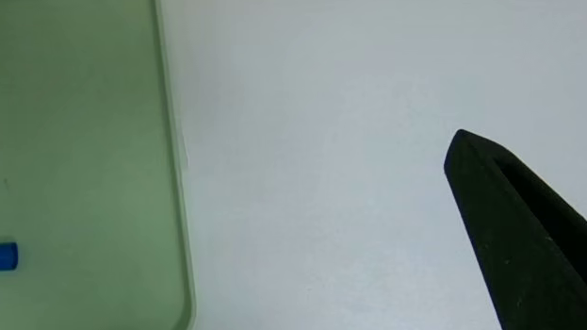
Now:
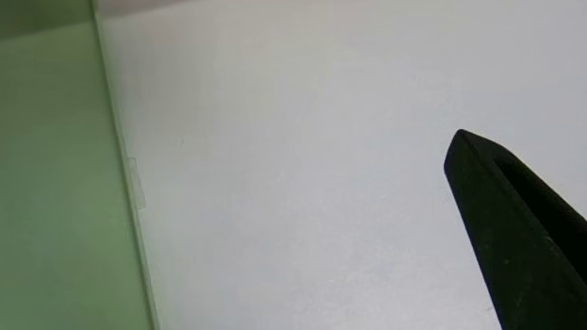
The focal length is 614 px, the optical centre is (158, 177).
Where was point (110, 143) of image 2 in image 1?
[157, 103]
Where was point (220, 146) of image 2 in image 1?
[267, 113]
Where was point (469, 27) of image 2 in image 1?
[524, 10]
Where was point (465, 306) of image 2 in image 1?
hidden
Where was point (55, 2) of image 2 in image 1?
out of view
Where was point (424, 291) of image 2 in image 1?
[461, 270]
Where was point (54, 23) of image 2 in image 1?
out of view
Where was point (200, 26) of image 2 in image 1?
out of view
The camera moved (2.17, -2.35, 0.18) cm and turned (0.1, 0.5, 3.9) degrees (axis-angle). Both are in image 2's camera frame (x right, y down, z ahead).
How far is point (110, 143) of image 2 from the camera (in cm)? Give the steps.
Match in image 1: (157, 103)
Lens distortion: small
Without the rotation = (157, 103) rotated by (-0.1, -0.5, -3.9) degrees = (147, 105)
Shift in y = 105 − 143 = -38 px
Pixels from centre = 105 − 177 = -72 px
Depth = (focal length × move down − pixels from centre × move ahead) / shift = (614 × (-2.35) − (-72) × 0.18) / (-38) = (-1442.9 − (-12.96)) / (-38) = -1429.94 / (-38) = 37.6 cm
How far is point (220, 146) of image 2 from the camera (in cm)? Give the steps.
Match in image 1: (267, 113)
Lens distortion: small
Without the rotation = (267, 113) rotated by (-0.1, -0.5, -3.9) degrees = (257, 107)
Shift in y = 107 − 146 = -39 px
Pixels from centre = 107 − 177 = -70 px
Depth = (focal length × move down − pixels from centre × move ahead) / shift = (614 × (-2.35) − (-70) × 0.18) / (-39) = (-1442.9 − (-12.6)) / (-39) = -1430.3 / (-39) = 36.7 cm
